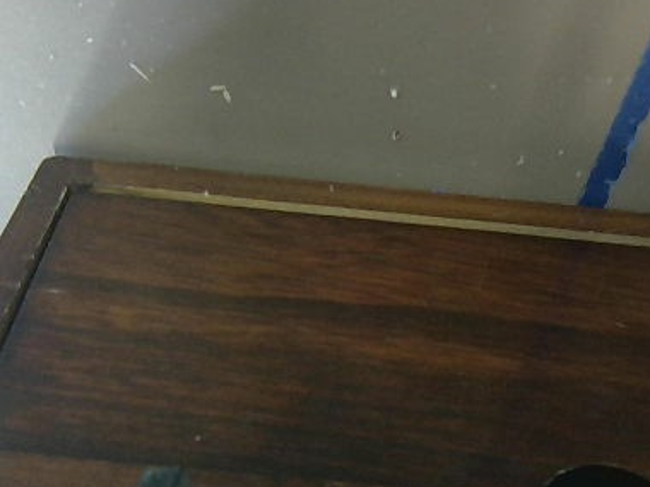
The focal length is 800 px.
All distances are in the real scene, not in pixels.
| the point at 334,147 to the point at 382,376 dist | 8.0 cm |
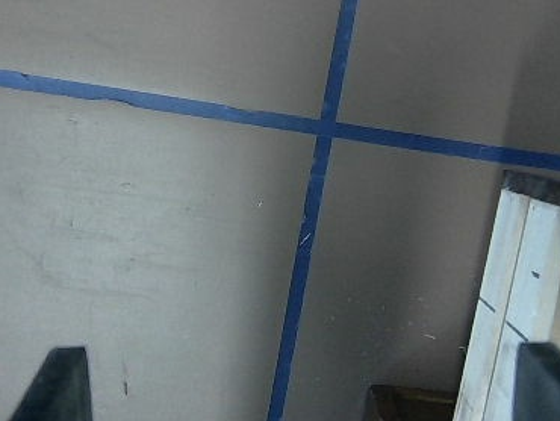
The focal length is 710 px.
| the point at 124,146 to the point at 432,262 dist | 20.9 cm |
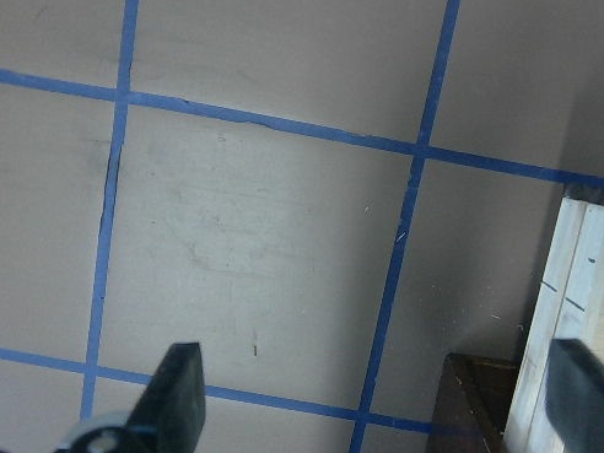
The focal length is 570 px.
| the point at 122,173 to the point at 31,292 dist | 13.0 cm |
